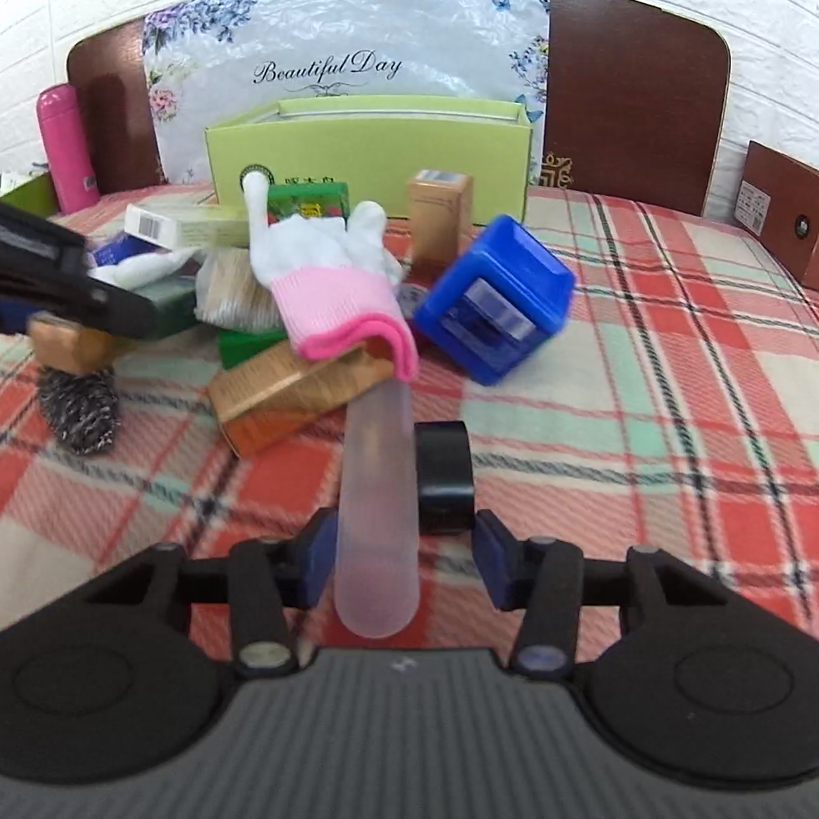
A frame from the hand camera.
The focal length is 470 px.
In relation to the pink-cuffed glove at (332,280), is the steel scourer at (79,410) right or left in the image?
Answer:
left
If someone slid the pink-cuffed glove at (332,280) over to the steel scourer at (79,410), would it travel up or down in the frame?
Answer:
down
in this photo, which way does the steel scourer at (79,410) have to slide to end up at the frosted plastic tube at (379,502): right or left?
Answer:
right
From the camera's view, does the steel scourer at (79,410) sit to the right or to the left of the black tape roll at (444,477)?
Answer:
left
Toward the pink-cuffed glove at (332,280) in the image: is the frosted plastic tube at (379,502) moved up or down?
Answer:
up
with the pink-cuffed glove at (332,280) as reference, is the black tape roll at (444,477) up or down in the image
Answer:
down
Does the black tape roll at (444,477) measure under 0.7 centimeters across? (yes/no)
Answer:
no
